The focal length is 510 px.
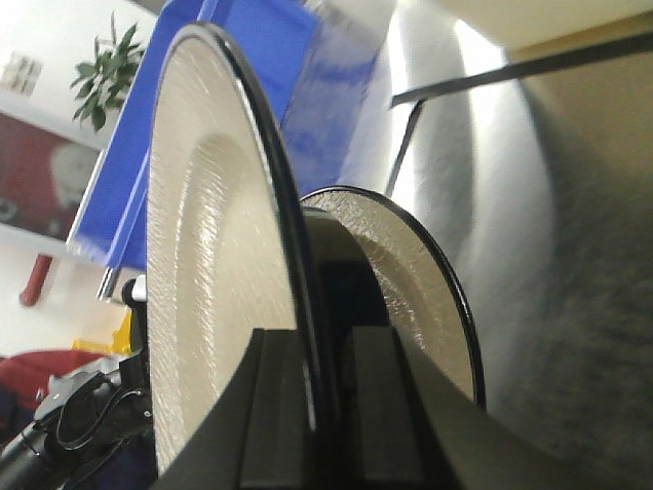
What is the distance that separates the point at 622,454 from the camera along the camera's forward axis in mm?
271

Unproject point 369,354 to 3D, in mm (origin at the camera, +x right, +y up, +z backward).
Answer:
(8, -21, -99)

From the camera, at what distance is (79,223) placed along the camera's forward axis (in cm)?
89.0

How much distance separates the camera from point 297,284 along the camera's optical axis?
3.86 inches

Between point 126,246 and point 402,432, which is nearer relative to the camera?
point 402,432

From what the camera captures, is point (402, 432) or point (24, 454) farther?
point (24, 454)

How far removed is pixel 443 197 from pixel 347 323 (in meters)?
0.354

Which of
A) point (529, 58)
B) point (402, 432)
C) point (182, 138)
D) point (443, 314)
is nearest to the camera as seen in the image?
point (402, 432)

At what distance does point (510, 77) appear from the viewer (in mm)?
436

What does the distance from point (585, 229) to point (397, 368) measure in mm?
275

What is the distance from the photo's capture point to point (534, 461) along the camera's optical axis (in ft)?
0.222

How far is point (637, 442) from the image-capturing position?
0.875 feet

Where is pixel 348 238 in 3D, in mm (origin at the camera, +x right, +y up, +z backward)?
(6, 2, -139)

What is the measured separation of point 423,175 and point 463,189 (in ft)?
0.183

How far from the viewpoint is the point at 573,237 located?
1.073ft

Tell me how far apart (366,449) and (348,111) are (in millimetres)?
602

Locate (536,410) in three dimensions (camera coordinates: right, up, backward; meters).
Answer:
(0.125, -0.099, -0.310)

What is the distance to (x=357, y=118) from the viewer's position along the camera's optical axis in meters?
0.623

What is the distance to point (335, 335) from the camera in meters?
0.102

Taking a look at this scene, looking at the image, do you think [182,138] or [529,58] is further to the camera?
[529,58]

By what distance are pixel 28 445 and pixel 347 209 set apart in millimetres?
415

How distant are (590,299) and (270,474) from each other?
284mm

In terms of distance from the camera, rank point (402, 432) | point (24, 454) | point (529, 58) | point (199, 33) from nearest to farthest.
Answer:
point (402, 432) < point (199, 33) < point (529, 58) < point (24, 454)
